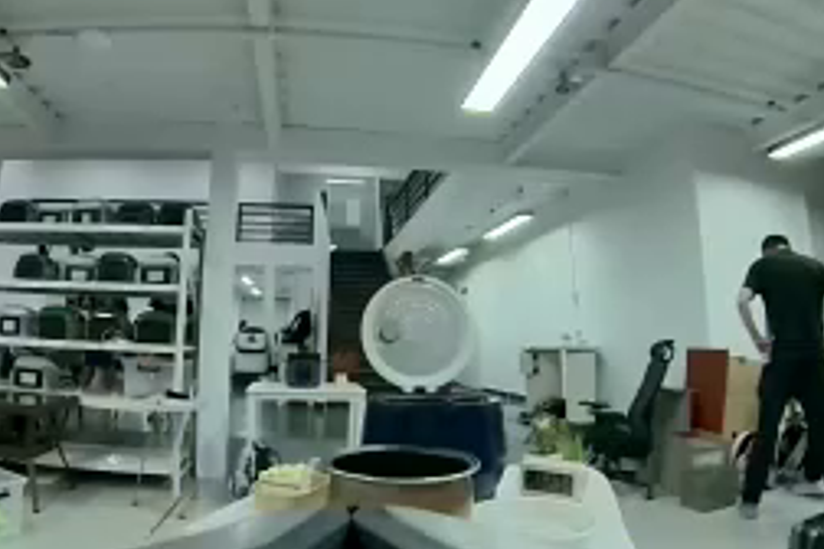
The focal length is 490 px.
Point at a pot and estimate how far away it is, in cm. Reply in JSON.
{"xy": [364, 482], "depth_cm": 62.1}
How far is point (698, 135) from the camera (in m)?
3.48
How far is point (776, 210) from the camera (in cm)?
344.1
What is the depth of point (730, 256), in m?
3.33
